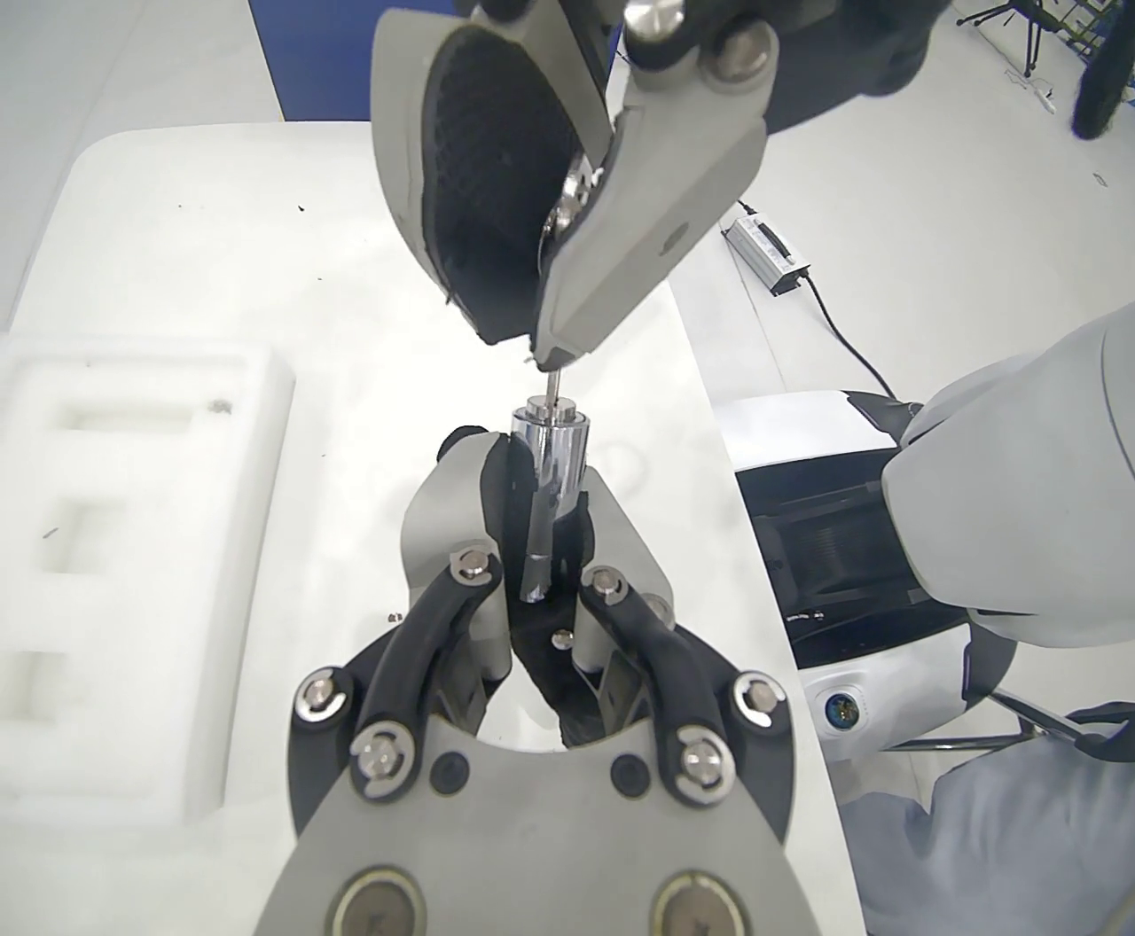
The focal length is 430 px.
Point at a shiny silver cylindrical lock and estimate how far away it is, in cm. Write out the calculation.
Pixel: (553, 437)
Edge pixels: (550, 409), (550, 584)
Size in the image = 584 − 409 = 175 px
True size ≈ 4.6 cm
Distance = focal length × true size / size in the image = 430 × 4.6 / 175 = 11.3 cm
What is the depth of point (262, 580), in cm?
28.3
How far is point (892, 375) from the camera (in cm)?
130.8
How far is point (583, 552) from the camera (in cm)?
10.8
